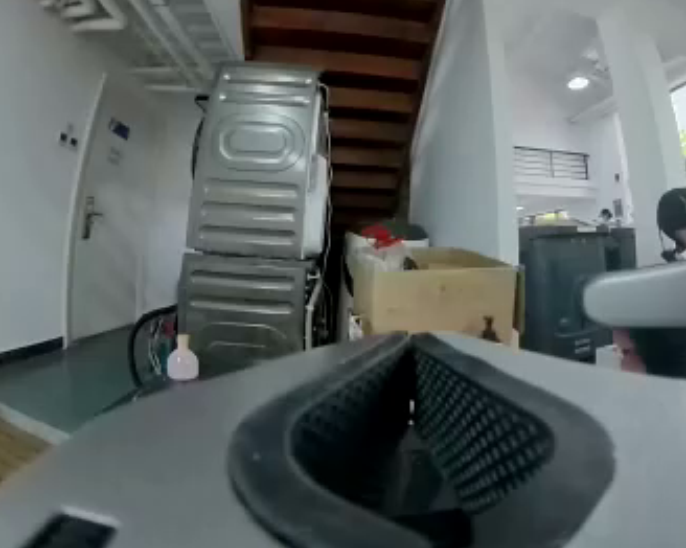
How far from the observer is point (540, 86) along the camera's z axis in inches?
105.92

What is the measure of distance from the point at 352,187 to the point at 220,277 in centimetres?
185.2

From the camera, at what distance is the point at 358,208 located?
3.152m

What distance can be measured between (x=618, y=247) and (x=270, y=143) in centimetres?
189.6

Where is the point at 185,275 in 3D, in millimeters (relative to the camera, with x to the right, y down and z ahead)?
(-640, 25, 1286)

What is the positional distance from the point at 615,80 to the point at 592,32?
124.3 cm

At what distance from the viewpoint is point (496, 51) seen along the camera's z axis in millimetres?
1152

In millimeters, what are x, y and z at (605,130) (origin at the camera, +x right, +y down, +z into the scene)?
(3987, -1991, 3393)

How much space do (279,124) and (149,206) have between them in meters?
2.587

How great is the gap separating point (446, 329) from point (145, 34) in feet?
9.438

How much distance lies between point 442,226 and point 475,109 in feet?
2.711

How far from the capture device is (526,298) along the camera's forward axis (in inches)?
56.93

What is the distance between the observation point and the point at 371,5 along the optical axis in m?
1.472

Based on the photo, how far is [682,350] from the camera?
0.117 metres

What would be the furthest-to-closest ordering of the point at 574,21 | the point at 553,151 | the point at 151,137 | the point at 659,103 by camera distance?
the point at 553,151
the point at 151,137
the point at 574,21
the point at 659,103

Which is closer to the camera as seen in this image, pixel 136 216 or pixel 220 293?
pixel 220 293

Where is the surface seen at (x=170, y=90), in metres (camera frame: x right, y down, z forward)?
(-1.922, -1.784, 2.854)

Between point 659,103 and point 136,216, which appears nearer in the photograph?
point 659,103

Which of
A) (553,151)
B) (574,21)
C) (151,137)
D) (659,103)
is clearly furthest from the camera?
(553,151)

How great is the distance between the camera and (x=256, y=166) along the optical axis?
124.6 centimetres

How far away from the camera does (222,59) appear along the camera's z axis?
253.6 cm

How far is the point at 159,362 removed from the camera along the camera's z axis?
1873 millimetres

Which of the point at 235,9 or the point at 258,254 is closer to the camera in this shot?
the point at 258,254
